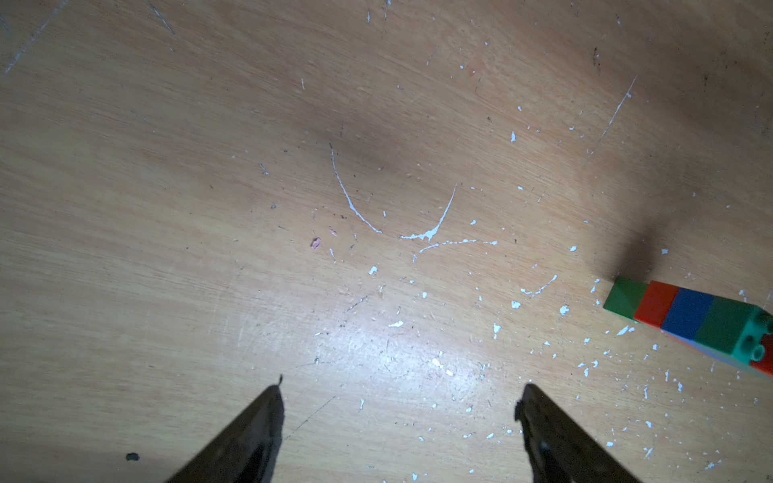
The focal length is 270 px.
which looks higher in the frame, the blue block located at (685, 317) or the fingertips the blue block located at (685, 317)
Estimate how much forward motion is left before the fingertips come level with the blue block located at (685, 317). 0.082 m
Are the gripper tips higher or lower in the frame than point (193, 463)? higher
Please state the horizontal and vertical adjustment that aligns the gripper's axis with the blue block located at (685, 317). right: 0.202 m; down: 0.039 m
